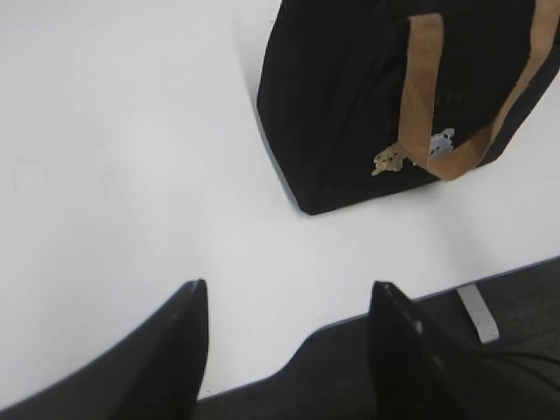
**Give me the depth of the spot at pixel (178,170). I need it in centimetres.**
33.6cm

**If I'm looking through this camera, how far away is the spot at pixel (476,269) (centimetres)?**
32.6cm

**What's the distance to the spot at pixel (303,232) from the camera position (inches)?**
12.7in

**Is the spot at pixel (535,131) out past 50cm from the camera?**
Nope

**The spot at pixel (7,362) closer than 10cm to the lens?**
Nope

